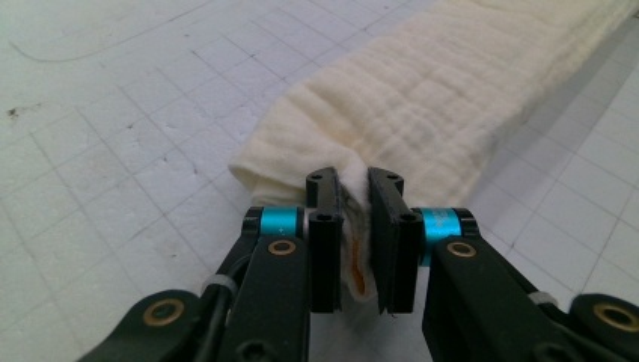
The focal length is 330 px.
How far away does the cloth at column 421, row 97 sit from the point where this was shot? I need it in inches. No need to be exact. 6 inches
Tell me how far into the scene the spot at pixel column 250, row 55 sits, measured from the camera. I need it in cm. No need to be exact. 17 centimetres
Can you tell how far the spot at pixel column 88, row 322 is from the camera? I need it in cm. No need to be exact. 10 centimetres
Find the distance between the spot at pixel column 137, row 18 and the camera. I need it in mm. 182 millimetres
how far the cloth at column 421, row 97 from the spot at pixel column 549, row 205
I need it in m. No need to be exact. 0.07 metres
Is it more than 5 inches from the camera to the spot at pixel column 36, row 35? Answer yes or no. yes
